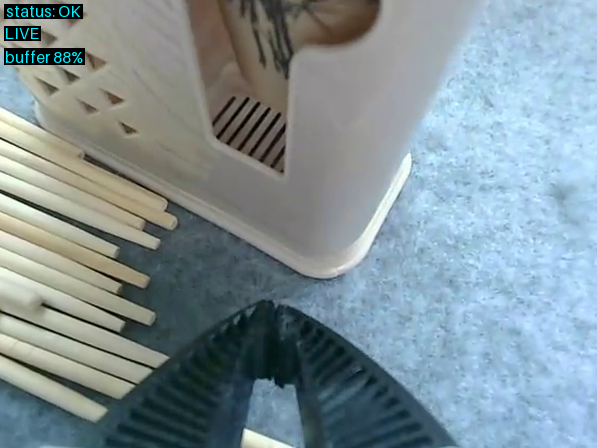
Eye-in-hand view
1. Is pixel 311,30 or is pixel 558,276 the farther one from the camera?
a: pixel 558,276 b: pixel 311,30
a: pixel 558,276
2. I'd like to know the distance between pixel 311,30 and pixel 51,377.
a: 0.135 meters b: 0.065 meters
a: 0.135 meters
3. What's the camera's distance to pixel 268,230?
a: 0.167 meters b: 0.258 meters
a: 0.167 meters
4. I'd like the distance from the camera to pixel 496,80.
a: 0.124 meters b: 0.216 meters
b: 0.216 meters
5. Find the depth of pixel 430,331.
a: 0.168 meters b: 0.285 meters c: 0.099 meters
a: 0.168 meters
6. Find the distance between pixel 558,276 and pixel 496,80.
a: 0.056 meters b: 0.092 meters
b: 0.092 meters
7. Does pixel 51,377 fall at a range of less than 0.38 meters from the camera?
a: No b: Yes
b: Yes
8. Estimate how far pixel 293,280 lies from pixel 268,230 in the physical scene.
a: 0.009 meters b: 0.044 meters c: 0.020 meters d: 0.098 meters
c: 0.020 meters
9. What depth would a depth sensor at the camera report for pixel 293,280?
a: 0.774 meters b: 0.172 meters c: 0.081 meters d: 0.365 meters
b: 0.172 meters
